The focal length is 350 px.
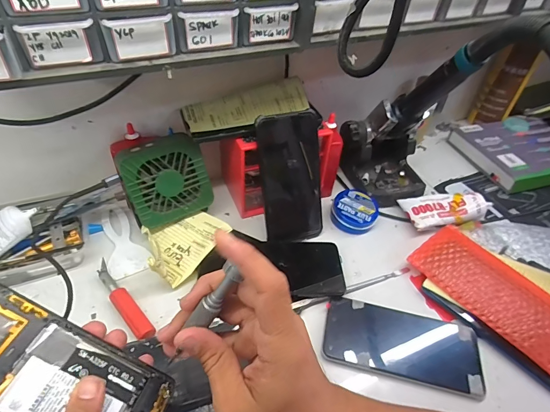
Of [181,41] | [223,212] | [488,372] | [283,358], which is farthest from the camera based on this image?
[223,212]

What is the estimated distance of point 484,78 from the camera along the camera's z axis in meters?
0.667

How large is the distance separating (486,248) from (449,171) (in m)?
0.234

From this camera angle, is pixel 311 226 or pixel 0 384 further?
pixel 311 226

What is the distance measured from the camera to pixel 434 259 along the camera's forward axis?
0.433 m

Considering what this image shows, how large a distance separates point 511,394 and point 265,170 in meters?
0.340

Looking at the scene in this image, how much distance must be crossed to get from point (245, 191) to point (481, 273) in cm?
30.7

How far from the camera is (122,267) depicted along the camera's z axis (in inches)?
16.54

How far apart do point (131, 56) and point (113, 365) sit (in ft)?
0.782

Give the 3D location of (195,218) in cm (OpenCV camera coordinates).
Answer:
(-10.3, 1.6, 46.0)

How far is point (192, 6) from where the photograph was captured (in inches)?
10.94

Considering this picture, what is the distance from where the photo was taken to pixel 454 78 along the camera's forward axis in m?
0.381

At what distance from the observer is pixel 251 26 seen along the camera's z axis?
1.010 ft

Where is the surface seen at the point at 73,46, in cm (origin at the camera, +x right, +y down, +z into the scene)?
(-15.0, -11.9, 26.3)

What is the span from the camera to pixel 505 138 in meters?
0.636

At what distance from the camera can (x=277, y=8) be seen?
12.10 inches

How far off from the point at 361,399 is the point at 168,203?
0.990ft

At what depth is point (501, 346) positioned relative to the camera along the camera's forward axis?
373mm

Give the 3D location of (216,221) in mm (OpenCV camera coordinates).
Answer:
(-75, 20, 452)

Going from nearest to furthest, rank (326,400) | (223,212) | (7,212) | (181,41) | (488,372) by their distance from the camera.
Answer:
(326,400) → (181,41) → (488,372) → (7,212) → (223,212)

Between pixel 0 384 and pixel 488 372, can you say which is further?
pixel 488 372

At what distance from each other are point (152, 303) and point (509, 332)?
0.385 m

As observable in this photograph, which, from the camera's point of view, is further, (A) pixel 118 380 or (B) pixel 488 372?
(B) pixel 488 372
